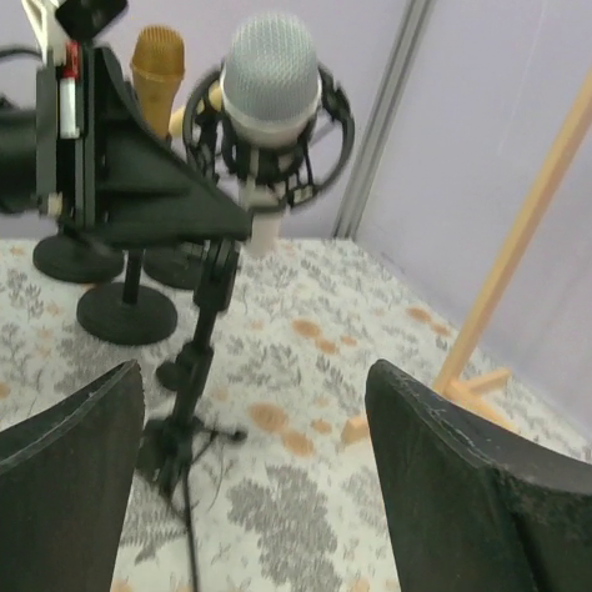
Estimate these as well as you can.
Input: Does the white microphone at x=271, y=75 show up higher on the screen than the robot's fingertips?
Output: yes
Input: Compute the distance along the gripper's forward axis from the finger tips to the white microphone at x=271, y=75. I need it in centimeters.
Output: 15.2
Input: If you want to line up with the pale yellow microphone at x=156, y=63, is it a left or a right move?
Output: left
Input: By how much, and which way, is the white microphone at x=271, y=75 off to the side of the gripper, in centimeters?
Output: 0.8 right
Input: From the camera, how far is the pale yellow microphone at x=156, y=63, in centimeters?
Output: 46.9
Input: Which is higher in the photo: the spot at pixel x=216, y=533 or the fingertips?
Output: the fingertips
